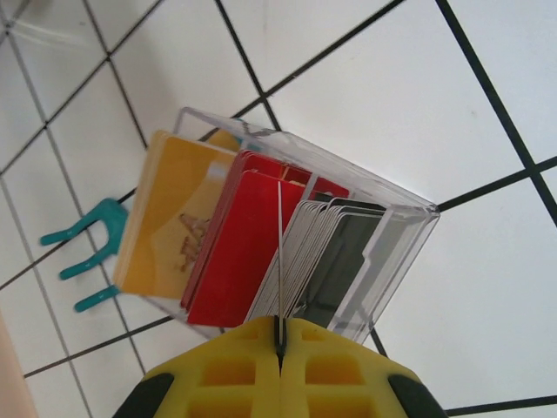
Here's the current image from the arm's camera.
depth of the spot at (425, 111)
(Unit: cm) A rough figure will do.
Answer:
17cm
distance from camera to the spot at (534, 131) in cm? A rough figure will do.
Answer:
15cm
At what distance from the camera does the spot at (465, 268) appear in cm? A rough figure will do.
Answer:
17cm
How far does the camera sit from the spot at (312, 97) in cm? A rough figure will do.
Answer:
19cm
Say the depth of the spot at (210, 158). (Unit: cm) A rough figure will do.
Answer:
16cm
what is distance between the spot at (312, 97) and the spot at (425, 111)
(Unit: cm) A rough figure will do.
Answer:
6cm
